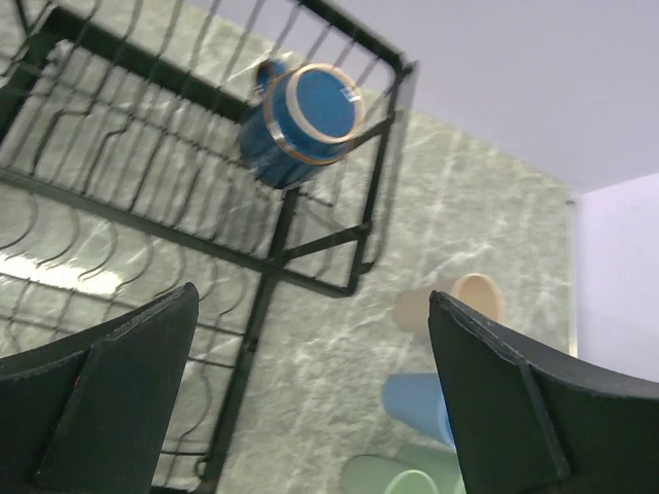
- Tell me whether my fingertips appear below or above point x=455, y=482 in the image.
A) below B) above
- B) above
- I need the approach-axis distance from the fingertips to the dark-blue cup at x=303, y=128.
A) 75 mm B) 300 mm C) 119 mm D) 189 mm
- C) 119 mm
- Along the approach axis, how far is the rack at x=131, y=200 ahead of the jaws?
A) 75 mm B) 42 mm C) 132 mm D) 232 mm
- D) 232 mm
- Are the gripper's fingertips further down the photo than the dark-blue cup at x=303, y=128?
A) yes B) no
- A) yes
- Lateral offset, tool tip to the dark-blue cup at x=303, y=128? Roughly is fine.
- left 10 mm
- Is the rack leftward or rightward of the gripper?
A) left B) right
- A) left
